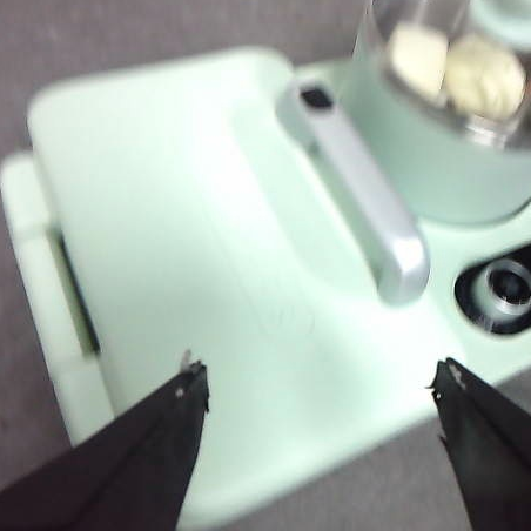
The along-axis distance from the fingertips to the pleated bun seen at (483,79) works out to 9.6 inches.
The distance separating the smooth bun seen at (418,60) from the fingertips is 9.9 inches.
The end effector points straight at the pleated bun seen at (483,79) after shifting 3.9 inches right and 2.1 inches up.
